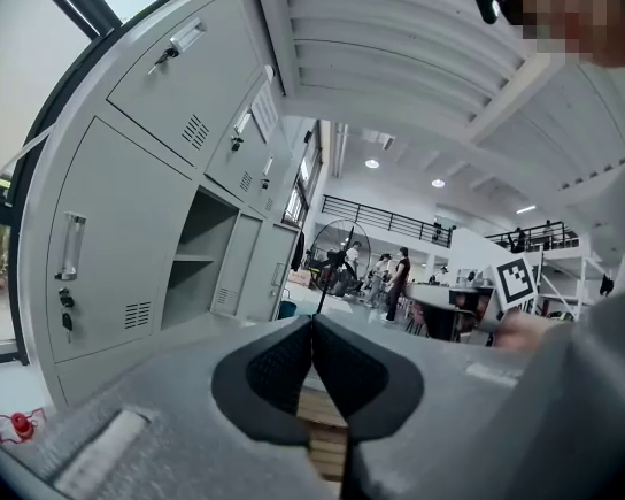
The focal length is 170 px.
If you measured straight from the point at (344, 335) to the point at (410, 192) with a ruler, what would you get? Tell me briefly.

roughly 714.8 centimeters

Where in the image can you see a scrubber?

No scrubber in view, so I can't say.

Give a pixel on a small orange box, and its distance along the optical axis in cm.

I can't see the small orange box here.

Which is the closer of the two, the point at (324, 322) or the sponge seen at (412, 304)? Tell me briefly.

I can't answer that: there isn't a sponge in the photo.

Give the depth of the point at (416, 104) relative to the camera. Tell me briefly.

Roughly 114.3 centimeters.

